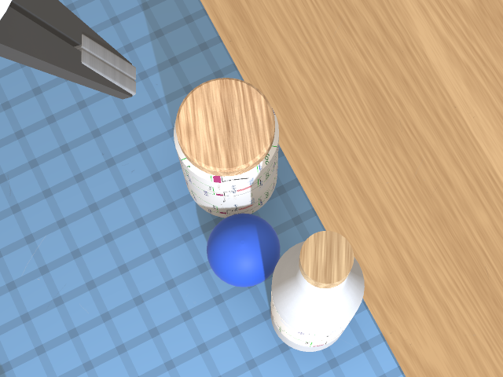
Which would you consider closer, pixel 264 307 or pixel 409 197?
pixel 264 307

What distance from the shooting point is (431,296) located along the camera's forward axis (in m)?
1.647

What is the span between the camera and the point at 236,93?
671 millimetres

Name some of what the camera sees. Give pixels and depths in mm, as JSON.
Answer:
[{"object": "ball", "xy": [243, 250], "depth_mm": 719}]

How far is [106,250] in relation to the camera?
2.552 ft

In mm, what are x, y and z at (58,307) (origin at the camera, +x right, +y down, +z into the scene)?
(-152, 94, 766)

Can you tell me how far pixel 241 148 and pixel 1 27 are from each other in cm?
28.2

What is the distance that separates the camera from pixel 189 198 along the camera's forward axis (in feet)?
2.585

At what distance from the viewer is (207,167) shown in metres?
0.658

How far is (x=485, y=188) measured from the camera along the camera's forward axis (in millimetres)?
1695

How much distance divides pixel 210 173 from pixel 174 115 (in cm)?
15.2

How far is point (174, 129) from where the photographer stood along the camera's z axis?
685 millimetres

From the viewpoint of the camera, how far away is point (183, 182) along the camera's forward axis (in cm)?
79.2

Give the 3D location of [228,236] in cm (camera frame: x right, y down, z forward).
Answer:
(-1.7, 3.5, 72.4)

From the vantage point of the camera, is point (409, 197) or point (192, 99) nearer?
point (192, 99)

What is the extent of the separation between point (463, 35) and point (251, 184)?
3.860ft

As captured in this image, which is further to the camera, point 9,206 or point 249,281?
point 9,206

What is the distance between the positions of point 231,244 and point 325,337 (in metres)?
0.106
